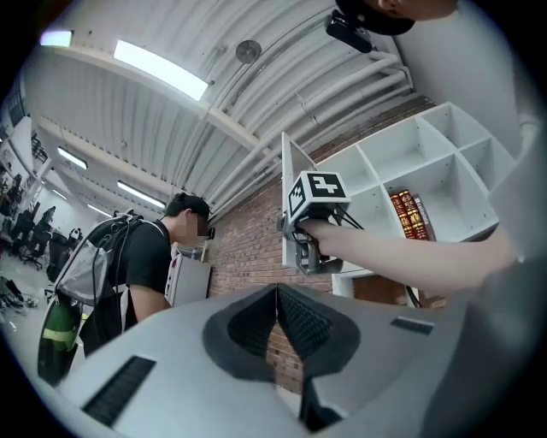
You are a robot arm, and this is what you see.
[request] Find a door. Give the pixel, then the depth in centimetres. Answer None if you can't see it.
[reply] (x=291, y=172), 46.9 cm
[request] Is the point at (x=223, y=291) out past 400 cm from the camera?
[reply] no
